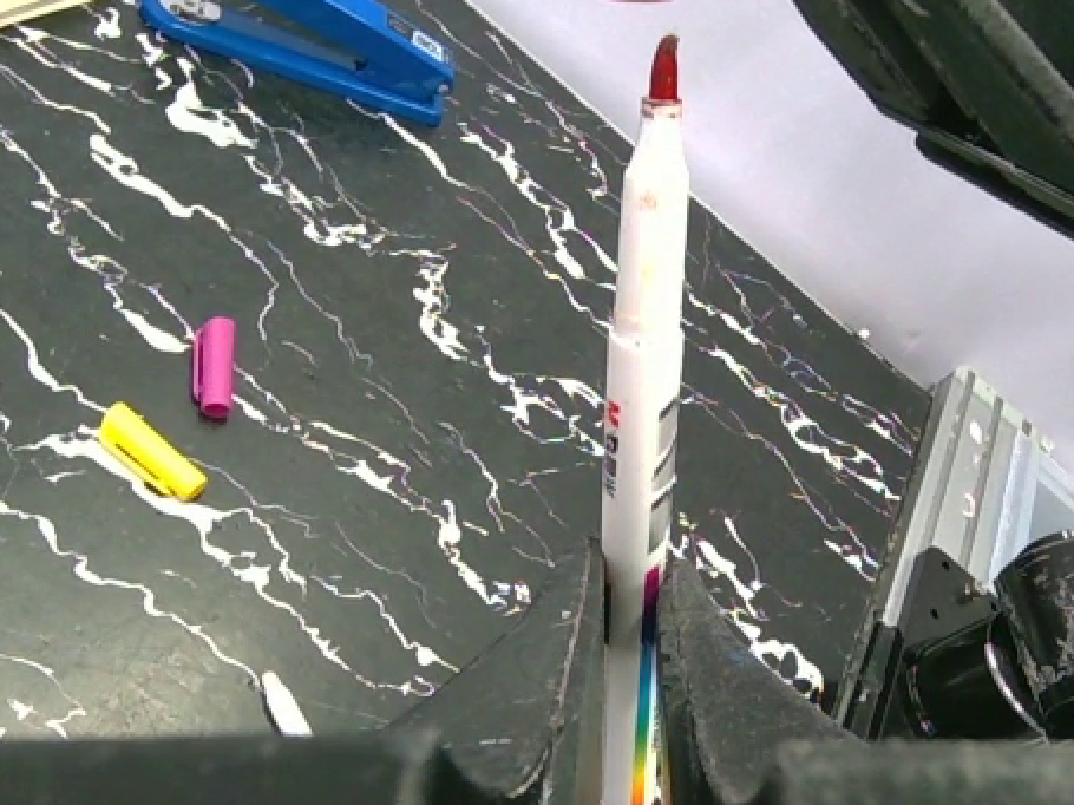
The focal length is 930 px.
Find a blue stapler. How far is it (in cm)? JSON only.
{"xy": [293, 22], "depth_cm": 45.7}
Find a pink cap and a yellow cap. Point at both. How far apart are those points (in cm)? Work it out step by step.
Pink cap: at (213, 364), depth ≈ 35.9 cm
Yellow cap: at (152, 452), depth ≈ 33.0 cm
Gap across the image ≈ 3.5 cm
Depth gap = 35.9 - 33.0 = 2.9 cm
Total distance = sqrt(gap across the image^2 + depth gap^2) = sqrt(3.5^2 + 2.9^2) = 4.5 cm
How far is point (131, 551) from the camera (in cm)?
31.7
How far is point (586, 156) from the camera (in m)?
0.581
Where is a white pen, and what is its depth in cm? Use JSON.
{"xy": [643, 433], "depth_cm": 12.7}
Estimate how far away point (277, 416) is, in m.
0.374
